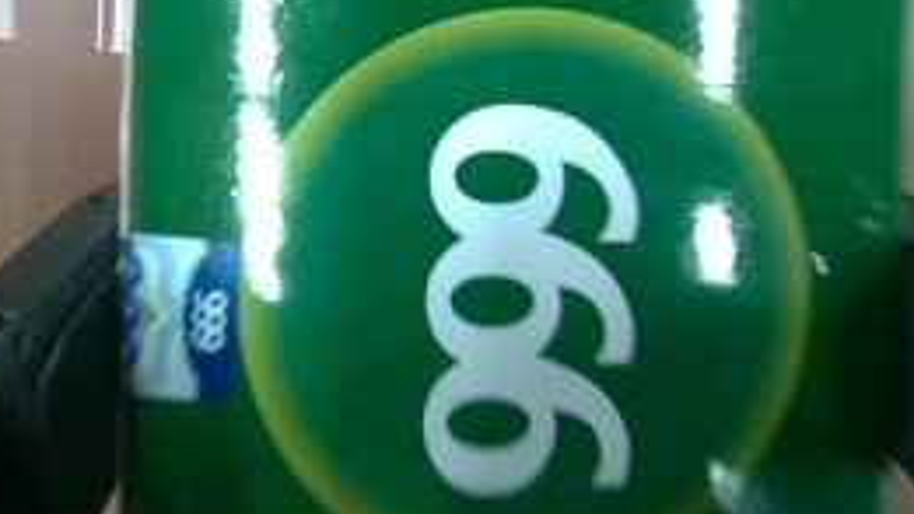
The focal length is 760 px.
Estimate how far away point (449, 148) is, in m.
0.072
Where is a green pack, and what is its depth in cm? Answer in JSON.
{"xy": [509, 173], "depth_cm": 7.2}
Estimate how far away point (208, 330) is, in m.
0.073
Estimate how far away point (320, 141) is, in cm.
7.2
